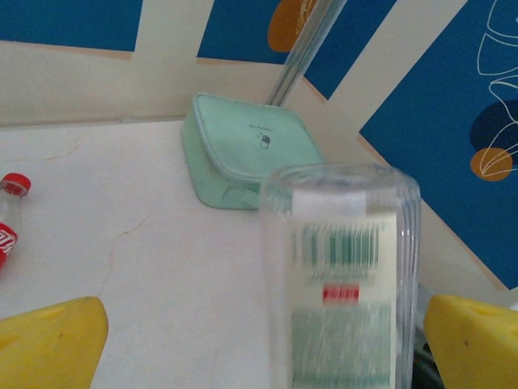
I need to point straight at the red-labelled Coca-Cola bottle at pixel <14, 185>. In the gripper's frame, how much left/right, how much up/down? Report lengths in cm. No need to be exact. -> 31 cm left and 9 cm down.
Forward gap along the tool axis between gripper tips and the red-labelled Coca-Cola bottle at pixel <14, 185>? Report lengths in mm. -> About 287 mm.
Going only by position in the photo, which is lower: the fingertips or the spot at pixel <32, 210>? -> The fingertips.
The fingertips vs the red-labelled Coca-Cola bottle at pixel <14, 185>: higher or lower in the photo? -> Lower.
